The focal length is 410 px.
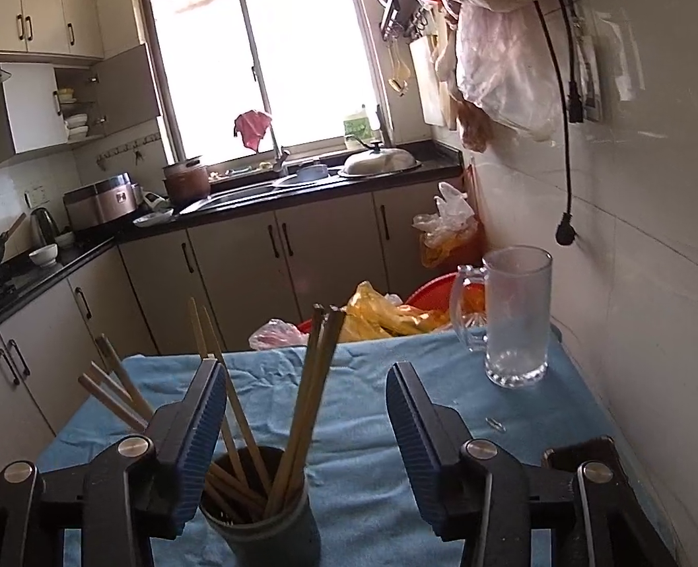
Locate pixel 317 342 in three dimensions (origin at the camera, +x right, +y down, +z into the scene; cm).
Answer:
(-1.9, 3.7, 25.1)

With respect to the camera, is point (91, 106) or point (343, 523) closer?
point (343, 523)

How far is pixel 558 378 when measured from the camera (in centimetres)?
44.6

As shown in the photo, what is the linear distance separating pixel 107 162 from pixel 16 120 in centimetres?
76.6

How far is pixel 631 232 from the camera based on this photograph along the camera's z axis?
1.448ft

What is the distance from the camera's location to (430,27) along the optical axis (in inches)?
47.98

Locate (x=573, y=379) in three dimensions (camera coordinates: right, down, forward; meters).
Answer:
(0.278, 0.120, 0.435)

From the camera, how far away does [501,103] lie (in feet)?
1.904

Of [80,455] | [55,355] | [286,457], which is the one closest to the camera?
[286,457]

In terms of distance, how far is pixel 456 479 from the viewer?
76 millimetres

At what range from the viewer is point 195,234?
1.519 meters

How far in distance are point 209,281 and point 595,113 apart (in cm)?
149.7

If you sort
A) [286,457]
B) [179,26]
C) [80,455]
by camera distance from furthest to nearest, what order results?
[179,26]
[80,455]
[286,457]

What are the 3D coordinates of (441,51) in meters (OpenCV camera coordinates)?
(0.251, -0.585, 0.896)

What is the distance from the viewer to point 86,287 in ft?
4.324

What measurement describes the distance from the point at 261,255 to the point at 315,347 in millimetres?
1345

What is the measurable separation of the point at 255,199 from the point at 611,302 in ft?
4.306

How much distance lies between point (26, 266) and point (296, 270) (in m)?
1.145

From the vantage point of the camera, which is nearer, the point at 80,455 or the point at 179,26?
the point at 80,455

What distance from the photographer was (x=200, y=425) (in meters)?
0.089

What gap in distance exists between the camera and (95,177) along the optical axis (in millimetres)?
1953

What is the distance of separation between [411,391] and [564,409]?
0.390 m
